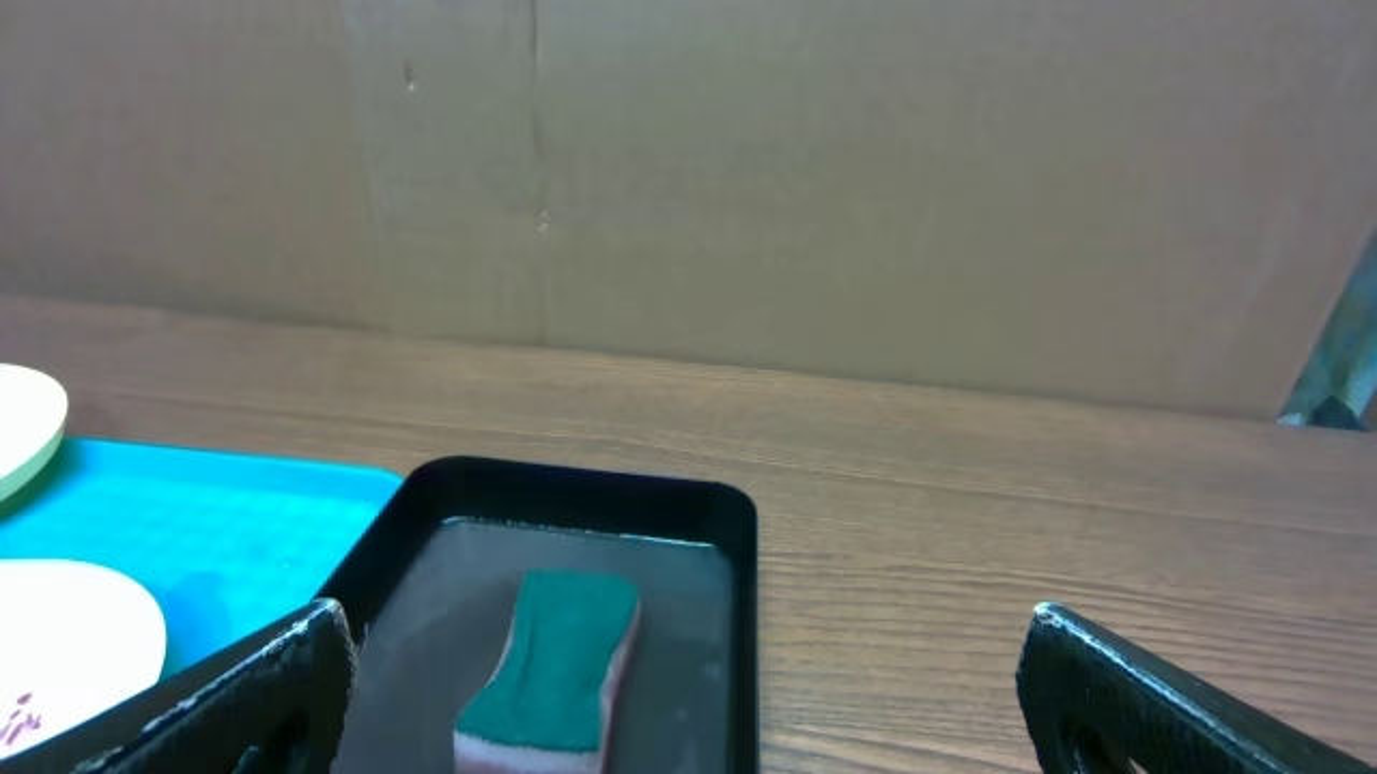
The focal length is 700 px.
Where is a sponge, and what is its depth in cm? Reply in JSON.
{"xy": [532, 727], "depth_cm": 25.1}
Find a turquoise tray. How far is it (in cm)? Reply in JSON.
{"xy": [226, 527], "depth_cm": 38.1}
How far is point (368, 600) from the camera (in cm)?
32.5
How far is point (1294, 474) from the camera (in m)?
0.519
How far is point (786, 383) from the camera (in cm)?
60.4
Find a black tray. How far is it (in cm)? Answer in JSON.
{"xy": [508, 495], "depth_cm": 39.3}
